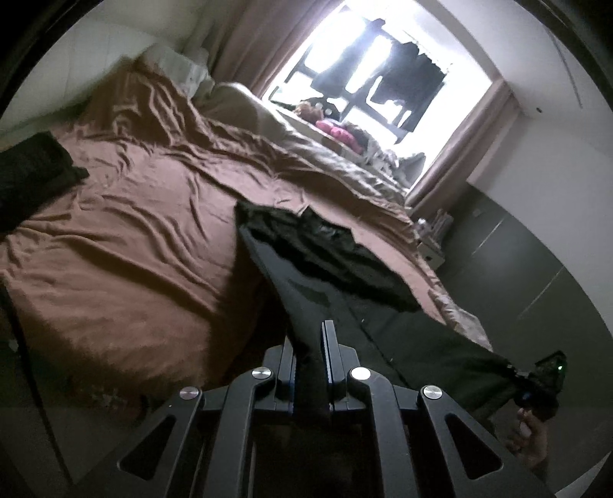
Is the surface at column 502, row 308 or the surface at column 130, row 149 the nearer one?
the surface at column 130, row 149
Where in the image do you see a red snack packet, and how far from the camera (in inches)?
not visible
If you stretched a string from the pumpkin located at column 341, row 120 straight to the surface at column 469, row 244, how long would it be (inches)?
not in this picture
